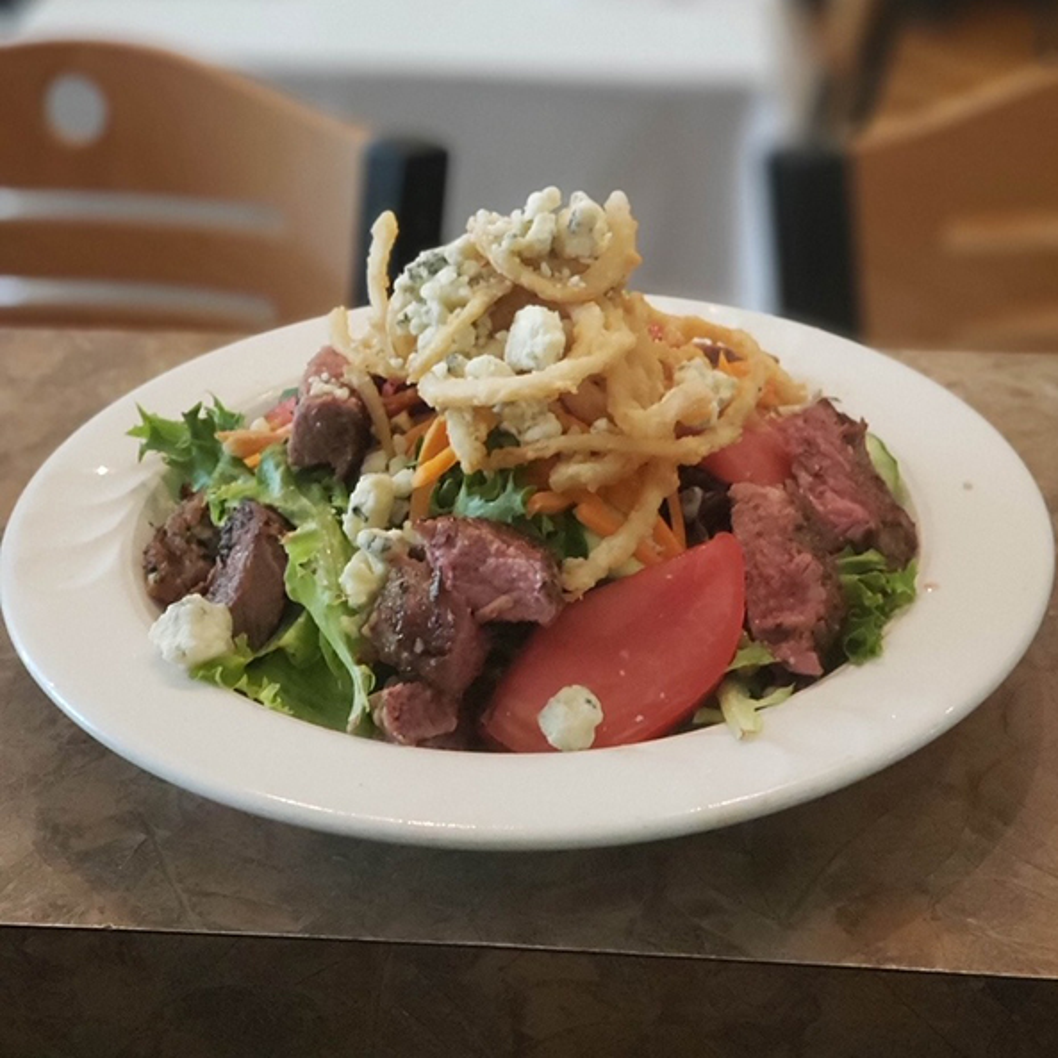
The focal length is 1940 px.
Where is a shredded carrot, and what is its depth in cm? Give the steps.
Pixel: (611, 525)
Opposite edges: (578, 502), (659, 561)
Apparent size = √((659 − 578)² + (561 − 502)²) = 100 px
Real size ≈ 2.6 cm
Depth = focal length × real size ÷ apparent size = 1940 × 2.6 ÷ 100 = 50.4 cm
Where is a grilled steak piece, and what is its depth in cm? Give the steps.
Pixel: (787, 578)
Opposite edges: (757, 486), (816, 675)
Apparent size = √((816 − 757)² + (675 − 486)²) = 198 px
Real size ≈ 5.2 cm
Depth = focal length × real size ÷ apparent size = 1940 × 5.2 ÷ 198 = 50.9 cm
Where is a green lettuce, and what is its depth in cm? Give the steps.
Pixel: (316, 561)
Opposite edges: (273, 446), (366, 714)
Apparent size = √((366 − 273)² + (714 − 446)²) = 284 px
Real size ≈ 7.6 cm
Depth = focal length × real size ÷ apparent size = 1940 × 7.6 ÷ 284 = 51.9 cm
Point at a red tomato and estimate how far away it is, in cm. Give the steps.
Pixel: (632, 650)
Opposite edges: (487, 737), (744, 582)
Apparent size = √((744 − 487)² + (737 − 582)²) = 300 px
Real size ≈ 7.7 cm
Depth = focal length × real size ÷ apparent size = 1940 × 7.7 ÷ 300 = 49.8 cm
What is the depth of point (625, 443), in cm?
50.5
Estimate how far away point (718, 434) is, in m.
0.522
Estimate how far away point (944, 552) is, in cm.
53.2
